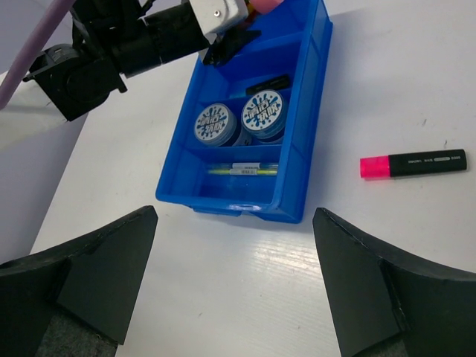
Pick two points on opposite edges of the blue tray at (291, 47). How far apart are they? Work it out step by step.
Actual size ≈ 20.5 cm
Edge pixels: (186, 94), (318, 115)
Size in the image = √((318 − 186)² + (115 − 94)²) = 134 px
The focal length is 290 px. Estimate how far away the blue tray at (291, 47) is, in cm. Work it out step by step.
Depth = focal length × actual size ÷ size in the image = 290 × 20.5 ÷ 134 = 44.4 cm
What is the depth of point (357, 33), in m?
0.442
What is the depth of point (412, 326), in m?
0.061
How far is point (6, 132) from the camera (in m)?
0.289
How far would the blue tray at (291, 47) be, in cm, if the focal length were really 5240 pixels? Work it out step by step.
Depth = focal length × actual size ÷ size in the image = 5240 × 20.5 ÷ 134 = 801.6 cm
